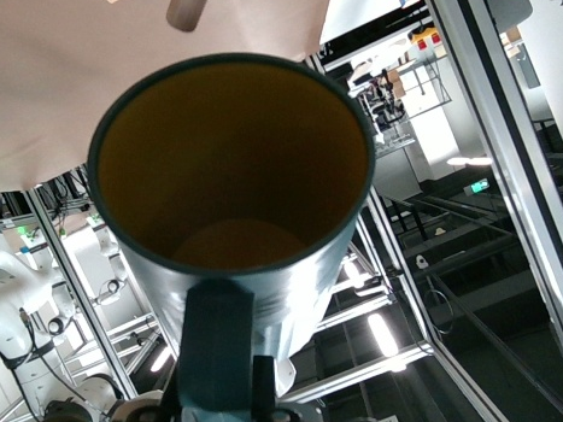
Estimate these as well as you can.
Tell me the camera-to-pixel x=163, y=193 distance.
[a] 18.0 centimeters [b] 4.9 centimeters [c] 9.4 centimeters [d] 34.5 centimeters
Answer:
a
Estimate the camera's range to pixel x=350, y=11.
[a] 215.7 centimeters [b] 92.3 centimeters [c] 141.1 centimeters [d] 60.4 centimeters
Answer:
c
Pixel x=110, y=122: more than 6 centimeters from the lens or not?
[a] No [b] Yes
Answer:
b
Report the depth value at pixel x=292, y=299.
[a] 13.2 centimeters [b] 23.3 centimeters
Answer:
a
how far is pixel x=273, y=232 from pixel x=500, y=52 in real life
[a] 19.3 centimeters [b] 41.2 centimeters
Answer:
b
